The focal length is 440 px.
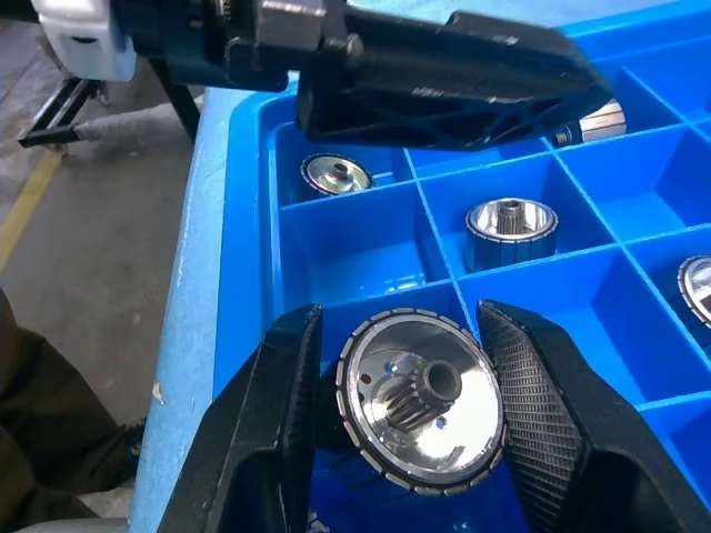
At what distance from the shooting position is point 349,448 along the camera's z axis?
0.082 meters

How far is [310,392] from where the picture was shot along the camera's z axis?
0.263 ft

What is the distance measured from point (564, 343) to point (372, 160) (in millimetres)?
151

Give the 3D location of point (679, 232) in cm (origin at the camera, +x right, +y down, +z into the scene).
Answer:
(11.2, -1.1, 14.5)

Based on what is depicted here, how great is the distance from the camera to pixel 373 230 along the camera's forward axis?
0.188 m

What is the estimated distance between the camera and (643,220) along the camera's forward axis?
18.5 cm

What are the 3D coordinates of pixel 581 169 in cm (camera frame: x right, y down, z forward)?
(9.9, -4.0, 18.4)

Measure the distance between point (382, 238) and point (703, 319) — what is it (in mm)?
115

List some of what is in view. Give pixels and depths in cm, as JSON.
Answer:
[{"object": "shiny roller", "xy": [420, 400], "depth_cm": 8.4}]

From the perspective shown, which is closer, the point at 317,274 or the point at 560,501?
the point at 560,501

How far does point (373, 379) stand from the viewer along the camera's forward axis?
90mm

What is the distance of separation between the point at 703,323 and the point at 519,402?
0.302 feet

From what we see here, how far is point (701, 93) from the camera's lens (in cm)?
20.8

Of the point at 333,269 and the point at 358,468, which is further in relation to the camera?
the point at 333,269

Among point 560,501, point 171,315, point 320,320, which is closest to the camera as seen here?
point 560,501

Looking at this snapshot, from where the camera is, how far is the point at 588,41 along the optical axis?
0.192 m

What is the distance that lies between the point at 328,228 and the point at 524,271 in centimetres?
7.9

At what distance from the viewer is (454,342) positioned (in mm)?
95
